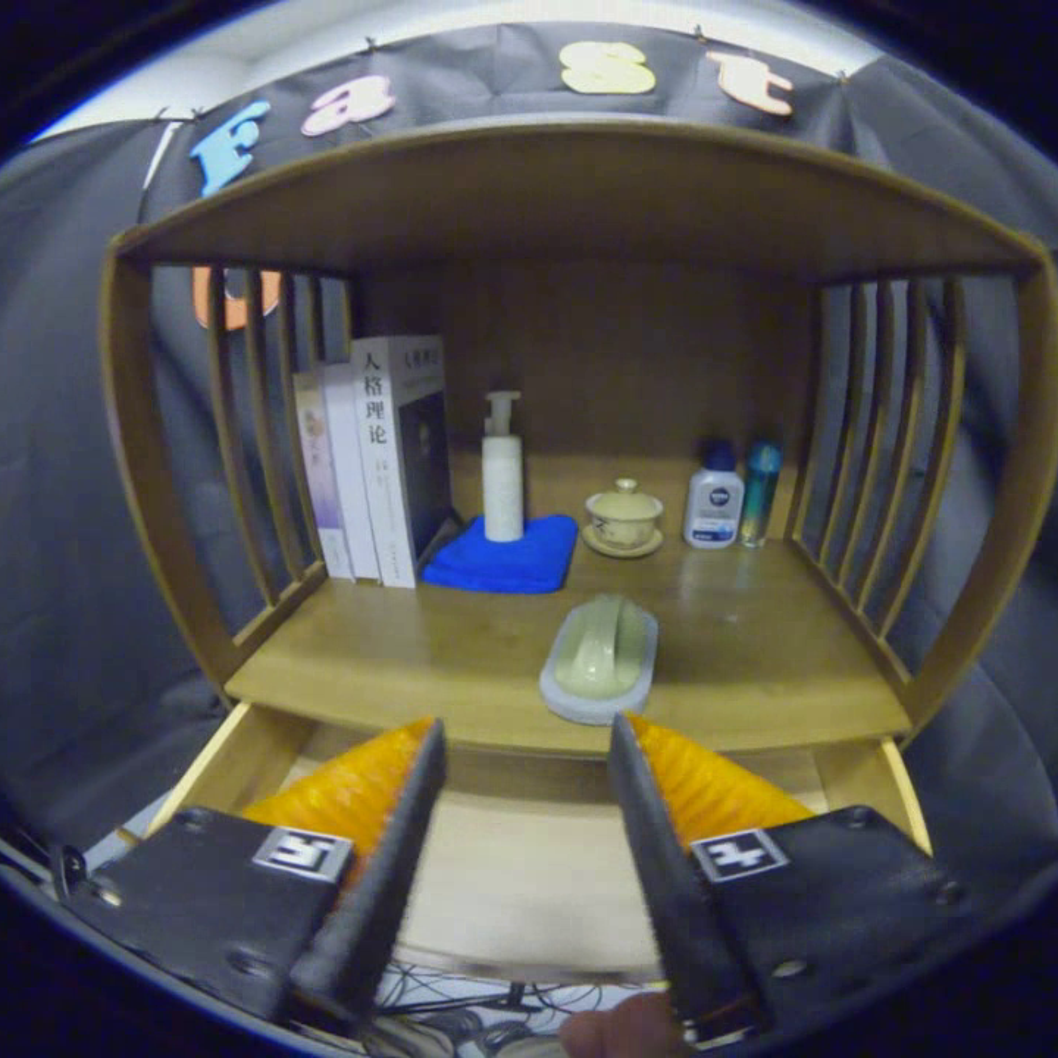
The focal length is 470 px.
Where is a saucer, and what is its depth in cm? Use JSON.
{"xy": [612, 551], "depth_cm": 49.9}
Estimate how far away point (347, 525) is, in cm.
43.3
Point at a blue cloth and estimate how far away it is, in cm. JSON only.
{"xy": [509, 559], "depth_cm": 47.1}
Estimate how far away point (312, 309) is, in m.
0.381
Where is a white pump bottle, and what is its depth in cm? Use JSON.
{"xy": [504, 475], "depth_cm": 50.8}
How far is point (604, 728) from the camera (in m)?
0.282
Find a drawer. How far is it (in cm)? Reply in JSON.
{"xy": [525, 869], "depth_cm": 26.6}
